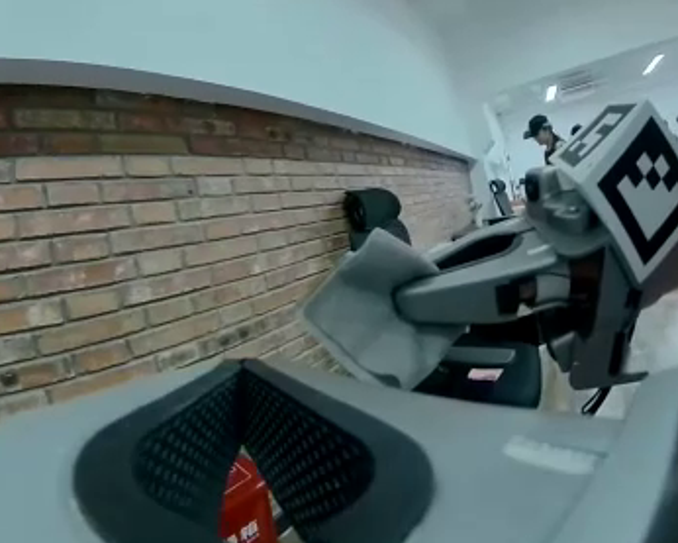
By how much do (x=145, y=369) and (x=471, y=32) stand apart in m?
4.086

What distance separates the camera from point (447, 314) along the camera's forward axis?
199 millimetres

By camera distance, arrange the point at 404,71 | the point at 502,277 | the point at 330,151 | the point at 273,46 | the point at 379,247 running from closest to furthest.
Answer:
the point at 502,277 < the point at 379,247 < the point at 273,46 < the point at 330,151 < the point at 404,71

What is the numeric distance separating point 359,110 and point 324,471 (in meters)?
1.223

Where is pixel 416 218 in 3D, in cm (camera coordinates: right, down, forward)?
(47.4, -30.8, 185.0)

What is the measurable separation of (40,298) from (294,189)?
803 millimetres

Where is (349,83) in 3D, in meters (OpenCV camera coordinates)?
(0.084, -0.727, 1.057)

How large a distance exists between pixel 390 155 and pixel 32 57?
1.634 meters

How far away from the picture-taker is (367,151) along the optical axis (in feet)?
4.611

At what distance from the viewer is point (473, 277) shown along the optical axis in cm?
18.5

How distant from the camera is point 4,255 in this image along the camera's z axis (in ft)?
1.022

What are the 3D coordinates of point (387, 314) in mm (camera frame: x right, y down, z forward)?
(34, 30, 219)

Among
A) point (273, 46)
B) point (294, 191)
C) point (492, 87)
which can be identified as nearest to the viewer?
point (273, 46)

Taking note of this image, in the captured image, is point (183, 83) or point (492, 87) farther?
point (492, 87)

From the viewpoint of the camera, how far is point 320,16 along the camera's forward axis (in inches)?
37.43

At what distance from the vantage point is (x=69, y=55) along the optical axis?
0.921 ft

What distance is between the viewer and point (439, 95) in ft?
7.387

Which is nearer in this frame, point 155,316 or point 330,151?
point 155,316

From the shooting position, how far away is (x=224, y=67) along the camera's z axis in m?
0.571

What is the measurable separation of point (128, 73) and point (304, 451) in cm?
66.4

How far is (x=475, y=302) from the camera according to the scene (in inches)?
7.32

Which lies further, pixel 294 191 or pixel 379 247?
pixel 294 191

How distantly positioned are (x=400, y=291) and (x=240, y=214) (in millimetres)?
669
